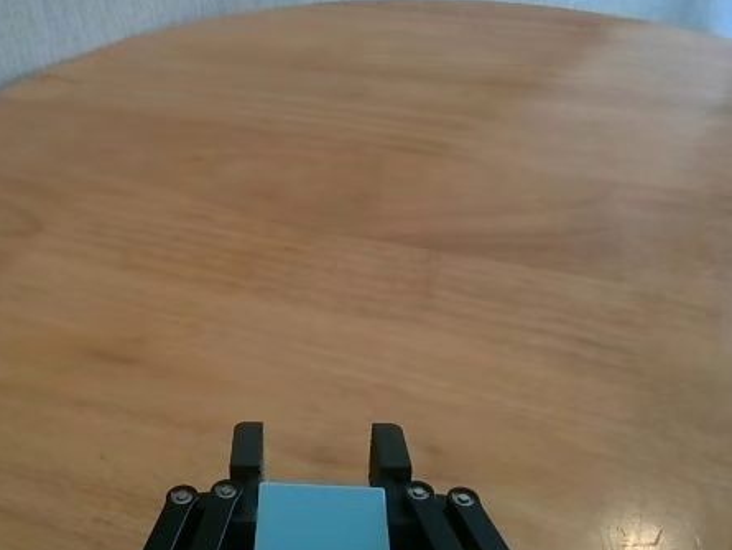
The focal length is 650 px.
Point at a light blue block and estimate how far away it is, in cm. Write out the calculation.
Location: (308, 526)
Edges: (258, 527), (386, 524)
Size in pixels = √((386 - 258)² + (527 - 524)²) = 128 px
Actual size ≈ 2.6 cm
Distance = focal length × actual size / size in pixels = 650 × 2.6 / 128 = 13.2 cm
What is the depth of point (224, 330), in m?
0.235
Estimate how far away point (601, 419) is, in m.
0.202
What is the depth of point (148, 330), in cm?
23.6
